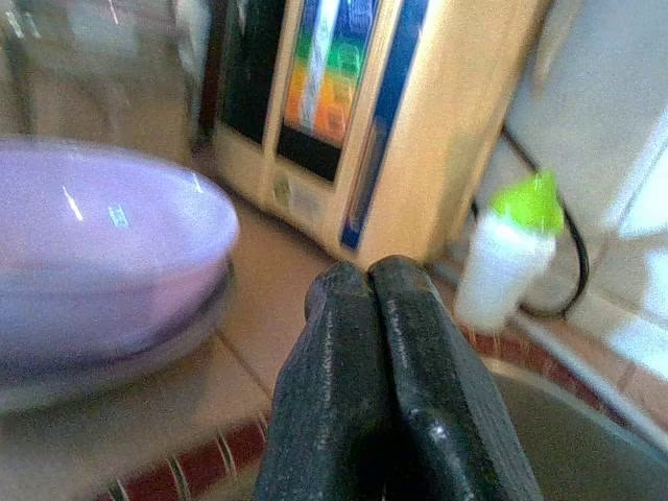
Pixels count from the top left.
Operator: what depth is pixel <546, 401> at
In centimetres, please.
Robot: approx. 27.7 cm
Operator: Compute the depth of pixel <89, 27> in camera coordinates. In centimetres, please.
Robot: approx. 26.5 cm
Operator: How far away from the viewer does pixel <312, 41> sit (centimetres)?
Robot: approx. 28.5 cm
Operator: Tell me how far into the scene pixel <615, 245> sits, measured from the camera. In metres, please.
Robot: approx. 0.319 m
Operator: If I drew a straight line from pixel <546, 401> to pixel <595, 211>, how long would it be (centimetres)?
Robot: approx. 15.3 cm
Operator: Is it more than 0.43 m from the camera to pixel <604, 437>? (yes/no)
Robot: no
